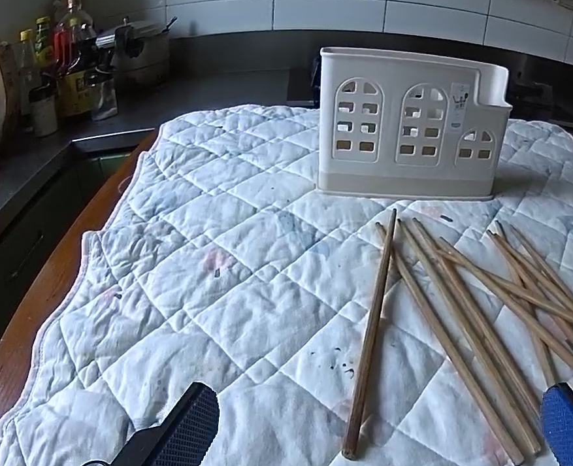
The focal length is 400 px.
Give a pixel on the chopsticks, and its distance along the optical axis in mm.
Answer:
[476, 319], 246 mm

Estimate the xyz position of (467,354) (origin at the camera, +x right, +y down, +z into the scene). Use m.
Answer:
(0.111, 0.076, 0.225)

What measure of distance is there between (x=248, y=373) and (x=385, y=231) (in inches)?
7.00

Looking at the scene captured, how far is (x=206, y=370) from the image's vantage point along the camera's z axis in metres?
0.232

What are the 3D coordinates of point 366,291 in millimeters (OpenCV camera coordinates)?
(57, 41, 281)

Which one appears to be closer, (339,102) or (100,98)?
(339,102)

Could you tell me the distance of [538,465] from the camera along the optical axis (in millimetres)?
154

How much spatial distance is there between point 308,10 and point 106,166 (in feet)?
2.344

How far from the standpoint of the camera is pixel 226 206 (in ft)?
1.298

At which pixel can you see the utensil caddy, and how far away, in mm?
(408,123), 353 mm

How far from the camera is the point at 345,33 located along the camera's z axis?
3.493ft

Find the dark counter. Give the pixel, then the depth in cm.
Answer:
(219, 90), 91.6 cm

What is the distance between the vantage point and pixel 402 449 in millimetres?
178

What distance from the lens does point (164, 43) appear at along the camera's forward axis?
0.974m

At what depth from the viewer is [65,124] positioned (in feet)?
2.674

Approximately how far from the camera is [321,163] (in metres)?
0.394

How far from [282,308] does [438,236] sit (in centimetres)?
15.9

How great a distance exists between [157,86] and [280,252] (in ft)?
2.877

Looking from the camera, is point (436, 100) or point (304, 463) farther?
point (436, 100)

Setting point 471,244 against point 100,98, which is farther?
point 100,98
